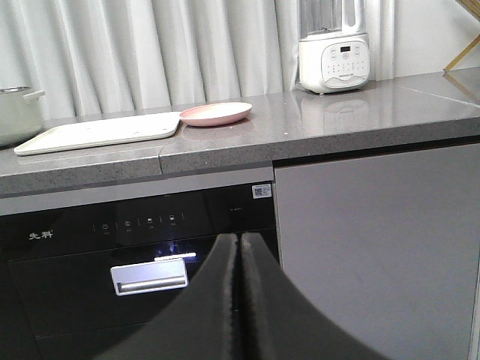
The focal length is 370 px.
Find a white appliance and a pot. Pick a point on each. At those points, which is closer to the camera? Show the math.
White appliance: at (334, 52), depth ≈ 110.9 cm
Pot: at (20, 115), depth ≈ 96.7 cm
Compare the depths: 96.7 < 110.9
Answer: pot
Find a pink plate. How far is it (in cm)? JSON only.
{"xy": [202, 119], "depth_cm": 91.0}
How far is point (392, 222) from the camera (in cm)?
83.0
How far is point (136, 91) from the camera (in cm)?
134.6
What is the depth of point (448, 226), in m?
0.842
